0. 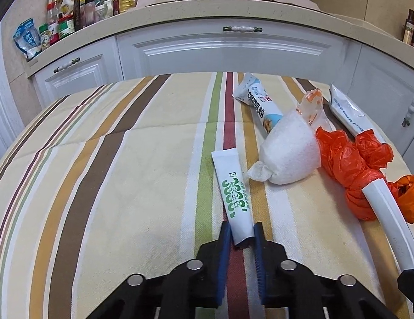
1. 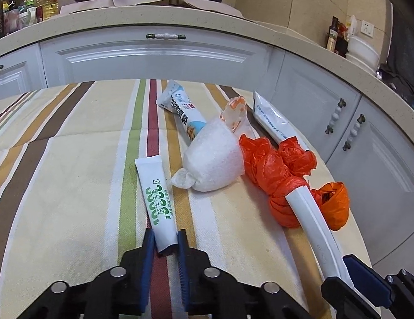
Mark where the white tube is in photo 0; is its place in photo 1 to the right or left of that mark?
left
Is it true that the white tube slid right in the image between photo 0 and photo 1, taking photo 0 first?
no
